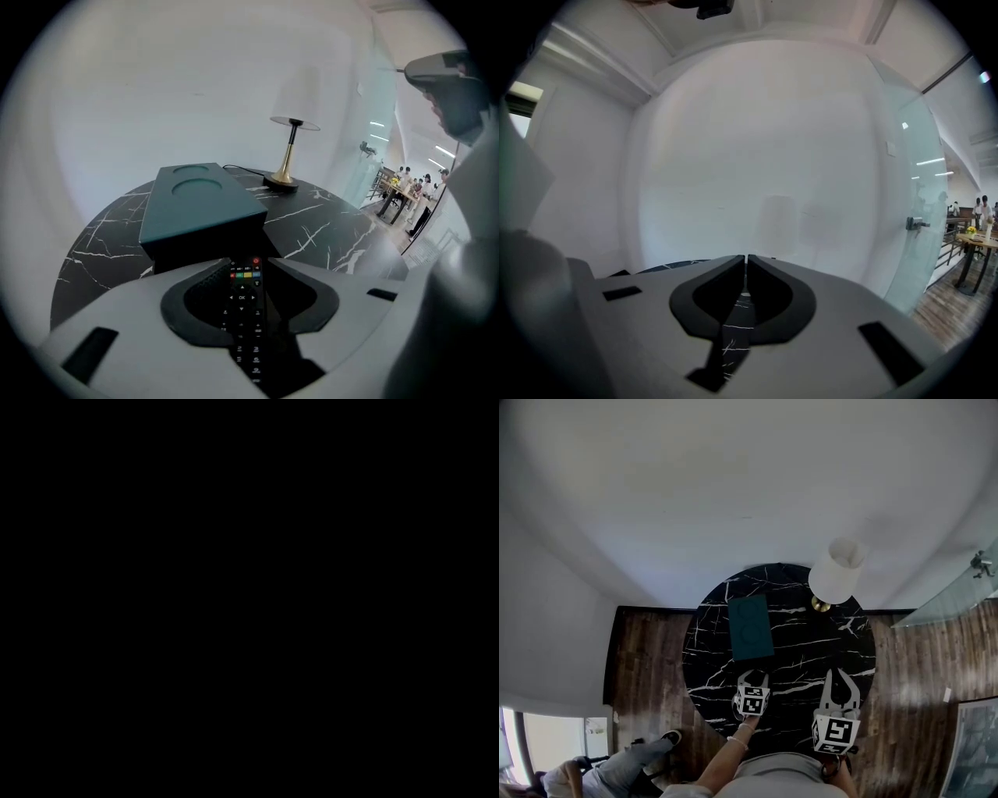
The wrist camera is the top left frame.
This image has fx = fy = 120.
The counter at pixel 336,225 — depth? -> Roughly 257 millimetres
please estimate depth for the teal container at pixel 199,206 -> Roughly 143 millimetres
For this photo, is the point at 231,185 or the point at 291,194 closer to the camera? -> The point at 231,185
